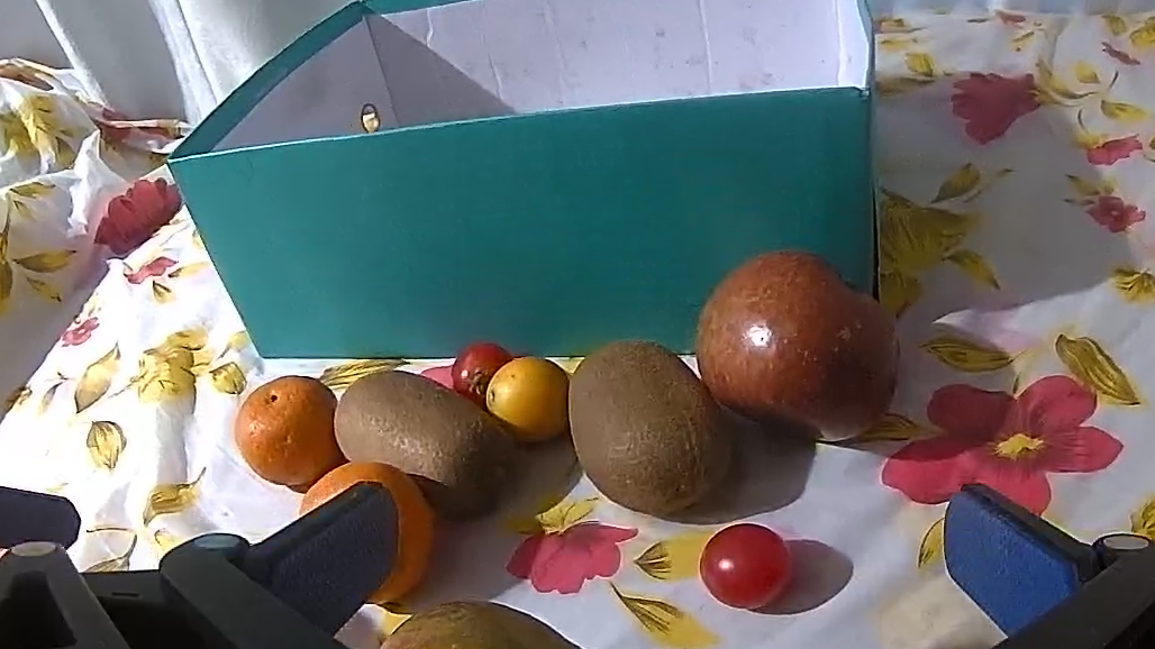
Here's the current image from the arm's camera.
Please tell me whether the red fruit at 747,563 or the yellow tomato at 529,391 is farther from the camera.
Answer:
yellow tomato
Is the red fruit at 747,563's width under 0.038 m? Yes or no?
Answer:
Yes
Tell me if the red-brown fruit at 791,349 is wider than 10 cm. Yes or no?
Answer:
No
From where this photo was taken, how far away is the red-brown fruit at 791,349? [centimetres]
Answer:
24.8
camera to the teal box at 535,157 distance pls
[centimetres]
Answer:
28.1
